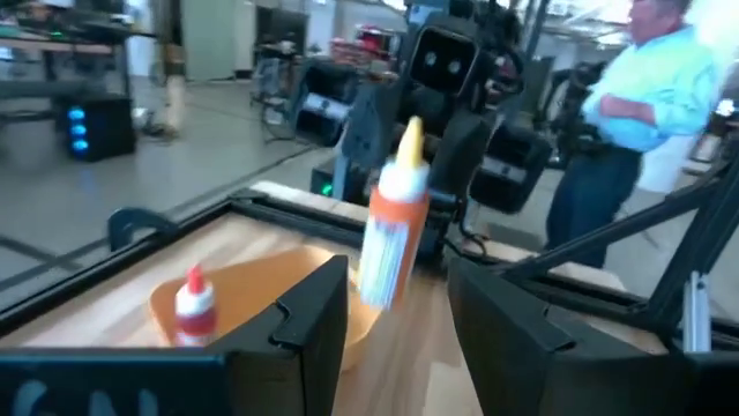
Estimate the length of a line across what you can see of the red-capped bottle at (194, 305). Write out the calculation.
Actual size ≈ 3.1 cm
Edges: (175, 307), (213, 305)
Size in the image = √((213 − 175)² + (307 − 305)²) = 38 px
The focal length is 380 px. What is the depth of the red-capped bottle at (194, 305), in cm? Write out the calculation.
Distance from the camera = focal length × actual size ÷ size in the image = 380 × 3.1 ÷ 38 = 31.0 cm
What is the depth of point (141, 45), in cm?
408.1
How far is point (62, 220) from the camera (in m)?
2.28
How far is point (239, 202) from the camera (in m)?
0.72
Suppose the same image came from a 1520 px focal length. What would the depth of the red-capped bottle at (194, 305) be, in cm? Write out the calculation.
Distance from the camera = focal length × actual size ÷ size in the image = 1520 × 3.1 ÷ 38 = 124.0 cm
